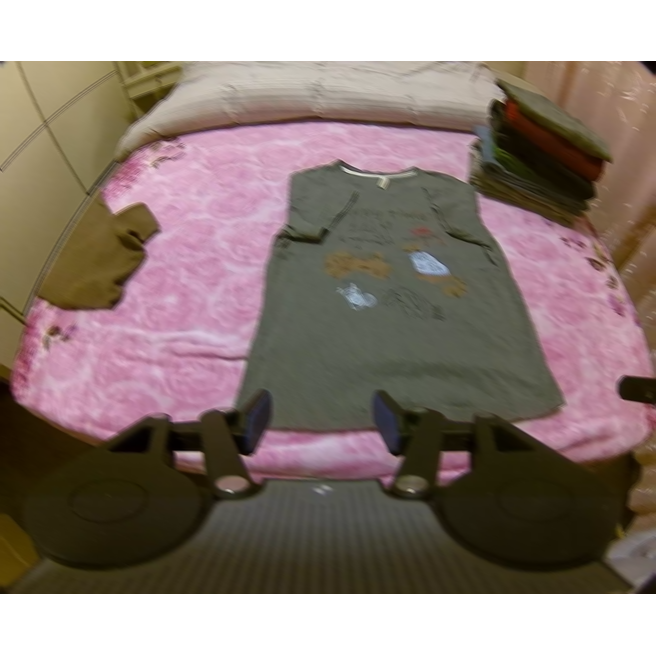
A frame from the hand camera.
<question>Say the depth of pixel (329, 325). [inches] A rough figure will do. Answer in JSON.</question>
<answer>{"result_in": 18}</answer>
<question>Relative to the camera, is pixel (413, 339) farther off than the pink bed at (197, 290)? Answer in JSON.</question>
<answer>{"result": false}</answer>
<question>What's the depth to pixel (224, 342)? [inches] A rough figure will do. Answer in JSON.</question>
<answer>{"result_in": 18}</answer>
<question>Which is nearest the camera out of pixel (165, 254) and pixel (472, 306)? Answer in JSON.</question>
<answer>{"result": "pixel (472, 306)"}</answer>
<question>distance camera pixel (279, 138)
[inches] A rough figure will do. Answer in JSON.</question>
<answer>{"result_in": 29}</answer>
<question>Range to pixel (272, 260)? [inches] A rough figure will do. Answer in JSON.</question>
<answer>{"result_in": 21}</answer>
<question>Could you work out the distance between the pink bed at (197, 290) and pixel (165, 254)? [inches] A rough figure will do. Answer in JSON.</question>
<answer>{"result_in": 5}</answer>
